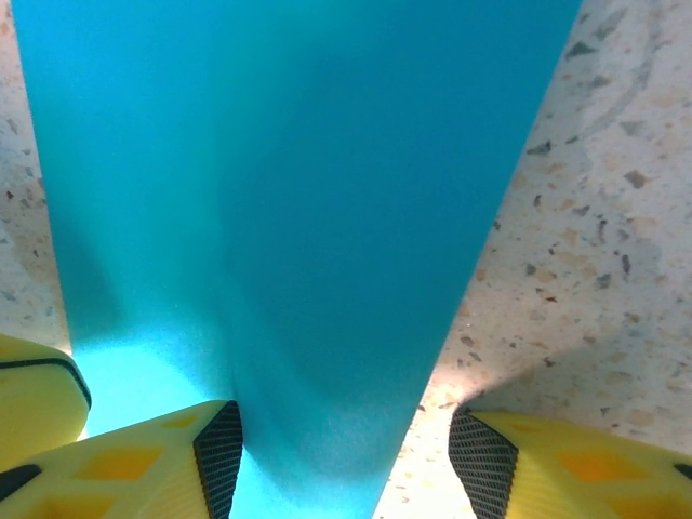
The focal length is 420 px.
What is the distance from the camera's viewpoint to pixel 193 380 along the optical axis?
0.340 feet

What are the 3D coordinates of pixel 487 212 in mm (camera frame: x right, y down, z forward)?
(22, -8, 67)

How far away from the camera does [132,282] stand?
0.095m

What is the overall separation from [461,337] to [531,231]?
24 mm

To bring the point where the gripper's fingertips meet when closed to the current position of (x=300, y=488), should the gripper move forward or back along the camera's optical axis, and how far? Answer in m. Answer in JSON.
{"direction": "forward", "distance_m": 0.018}

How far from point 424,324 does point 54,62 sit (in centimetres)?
8.3

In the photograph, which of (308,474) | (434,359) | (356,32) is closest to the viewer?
(356,32)

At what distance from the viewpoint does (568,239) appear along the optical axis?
66 mm

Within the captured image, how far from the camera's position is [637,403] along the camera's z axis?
7.5cm

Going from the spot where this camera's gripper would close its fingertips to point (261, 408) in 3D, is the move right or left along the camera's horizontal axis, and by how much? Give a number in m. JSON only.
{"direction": "left", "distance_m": 0.022}

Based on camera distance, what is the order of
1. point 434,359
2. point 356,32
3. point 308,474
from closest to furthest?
point 356,32
point 434,359
point 308,474

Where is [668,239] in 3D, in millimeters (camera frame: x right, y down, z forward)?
(48, -4, 62)

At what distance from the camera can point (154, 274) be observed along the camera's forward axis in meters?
0.092

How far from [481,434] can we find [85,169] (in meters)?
0.094

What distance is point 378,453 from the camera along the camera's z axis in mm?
98

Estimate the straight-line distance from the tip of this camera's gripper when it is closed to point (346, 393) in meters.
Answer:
0.007

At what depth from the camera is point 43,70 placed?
0.078m

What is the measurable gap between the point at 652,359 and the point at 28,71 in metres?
0.124

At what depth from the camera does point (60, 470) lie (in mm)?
61

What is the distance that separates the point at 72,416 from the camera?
86 millimetres

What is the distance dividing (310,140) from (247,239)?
0.93 inches

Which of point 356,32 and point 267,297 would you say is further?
point 267,297

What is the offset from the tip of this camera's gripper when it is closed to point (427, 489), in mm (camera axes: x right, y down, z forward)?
(18, 19, 7)

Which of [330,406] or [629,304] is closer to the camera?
[629,304]

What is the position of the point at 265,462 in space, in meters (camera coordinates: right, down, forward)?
(-0.021, 0.052, 0.110)
